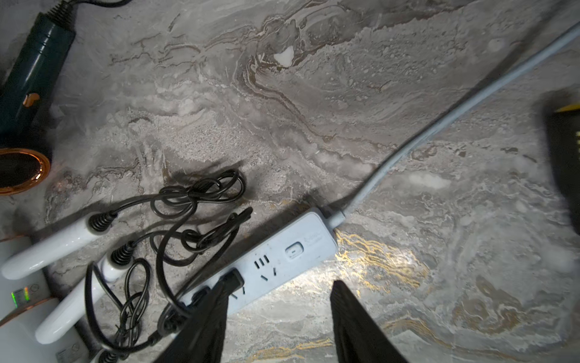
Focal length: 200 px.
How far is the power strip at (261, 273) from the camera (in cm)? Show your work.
Physical size ≈ 4.3 cm
Endpoints: (248, 252), (271, 290)
Apparent size = √((271 - 248)² + (290 - 252)²) = 44 px
Depth = focal length · physical size / apparent size = 200 · 4.3 / 44 = 19.5 cm
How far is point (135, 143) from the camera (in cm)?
27.1
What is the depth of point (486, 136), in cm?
17.3
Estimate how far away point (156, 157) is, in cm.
26.4
